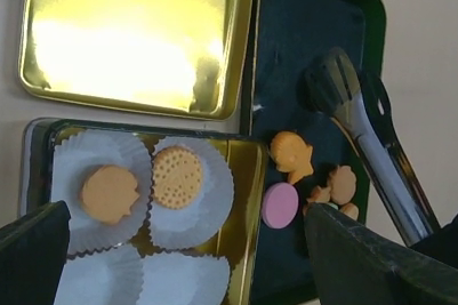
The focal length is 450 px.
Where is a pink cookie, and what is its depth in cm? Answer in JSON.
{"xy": [281, 201], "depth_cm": 42.5}
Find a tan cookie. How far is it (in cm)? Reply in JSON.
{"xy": [107, 195], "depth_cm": 30.9}
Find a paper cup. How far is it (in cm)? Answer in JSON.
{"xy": [101, 283], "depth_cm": 32.6}
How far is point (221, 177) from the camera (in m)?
0.362
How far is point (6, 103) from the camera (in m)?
0.282
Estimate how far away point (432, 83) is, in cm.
57.4
